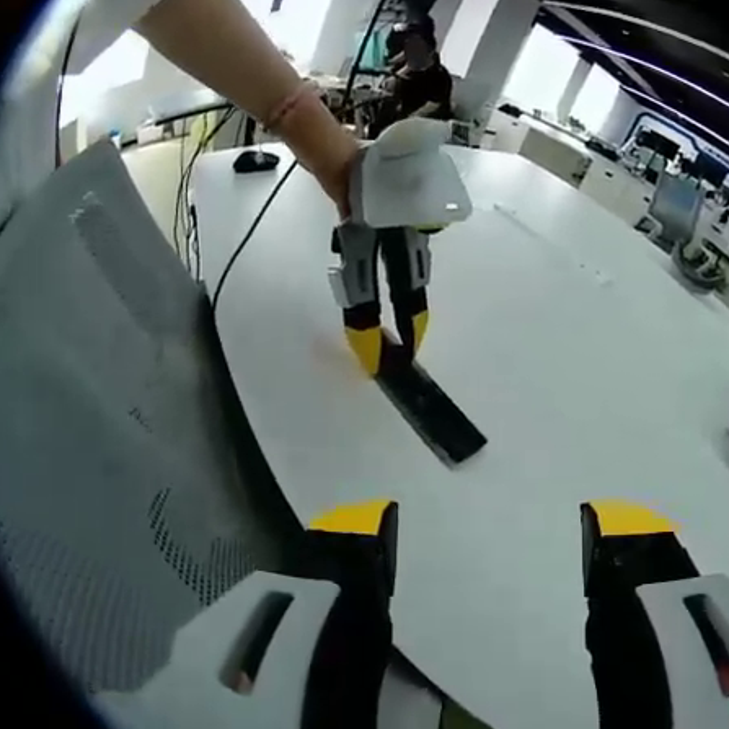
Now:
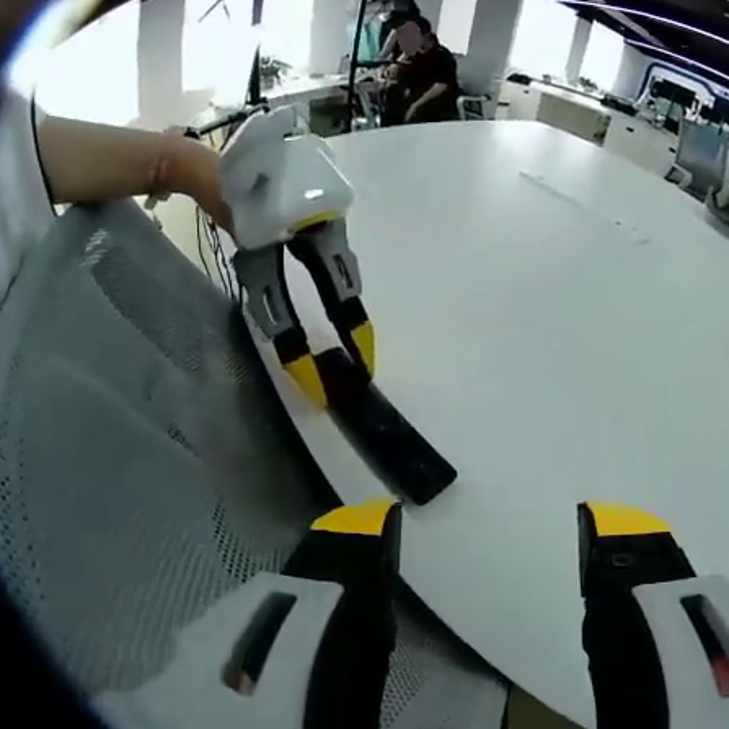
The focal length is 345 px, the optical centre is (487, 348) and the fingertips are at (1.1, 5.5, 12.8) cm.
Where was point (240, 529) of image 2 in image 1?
[178, 521]
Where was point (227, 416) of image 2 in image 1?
[180, 396]
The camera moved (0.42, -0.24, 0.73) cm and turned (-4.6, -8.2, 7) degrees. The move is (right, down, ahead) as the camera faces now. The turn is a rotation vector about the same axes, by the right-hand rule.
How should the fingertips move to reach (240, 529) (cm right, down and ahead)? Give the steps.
Match in image 1: (178, 521)
Lens distortion: too large to triangulate
Depth by eye ≈ 16.7 cm
Right of the camera ≈ -17.0 cm
Down from the camera ≈ 12.5 cm
From the fingertips = (right, down, depth) - fingertips = (-17.0, 12.5, 16.7) - (1.1, 5.5, 12.8) = (-18.1, 7.0, 3.9) cm
If I closed now, would that point be between the fingertips? no
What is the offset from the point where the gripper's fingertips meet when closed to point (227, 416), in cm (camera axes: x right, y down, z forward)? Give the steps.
Match in image 1: (180, 396)
Lens distortion: too large to triangulate
Depth by eye ≈ 21.9 cm
Right of the camera ≈ -21.3 cm
Down from the camera ≈ 5.6 cm
From the fingertips = (right, down, depth) - fingertips = (-21.3, 5.6, 21.9) - (1.1, 5.5, 12.8) = (-22.4, 0.1, 9.1) cm
If I closed now, would that point be between the fingertips? no
